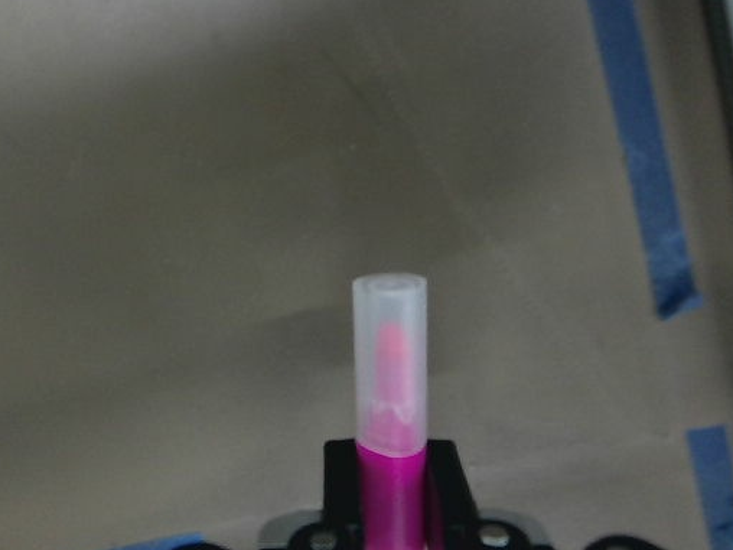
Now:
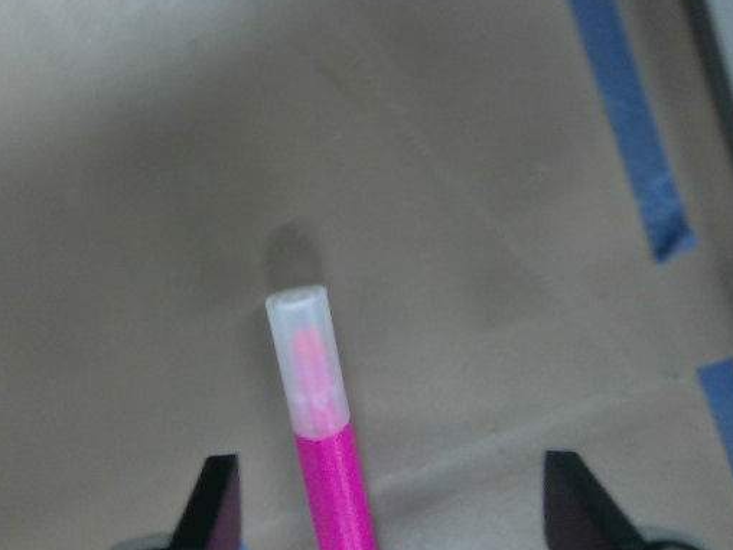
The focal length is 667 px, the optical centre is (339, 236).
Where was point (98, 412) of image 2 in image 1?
[133, 297]
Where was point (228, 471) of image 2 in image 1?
on the gripper
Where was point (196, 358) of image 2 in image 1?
[263, 267]
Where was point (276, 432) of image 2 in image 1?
[327, 376]
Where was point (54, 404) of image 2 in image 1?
[85, 274]
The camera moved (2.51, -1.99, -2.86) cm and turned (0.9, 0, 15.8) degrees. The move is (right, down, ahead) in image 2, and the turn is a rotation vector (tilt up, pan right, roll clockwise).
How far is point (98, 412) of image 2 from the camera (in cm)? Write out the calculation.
In image 1: (133, 297)
Lens distortion: small
Corrected for the turn = (133, 297) rotated by (-0.9, 0, -15.8) degrees = (158, 361)
Shift in x = 158 − 98 = 60 px
Pixels from centre = 158 − 339 = -181 px
Depth = (focal length × move right − pixels from centre × move ahead) / shift = (667 × 2.51 − (-181) × (-2.86)) / 60 = (1674.17 − 517.66) / 60 = 1156.51 / 60 = 19.3 cm
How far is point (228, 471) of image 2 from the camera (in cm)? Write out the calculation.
In image 1: it moves with the camera, so can't triangulate
Depth by eye ≈ 14.2 cm
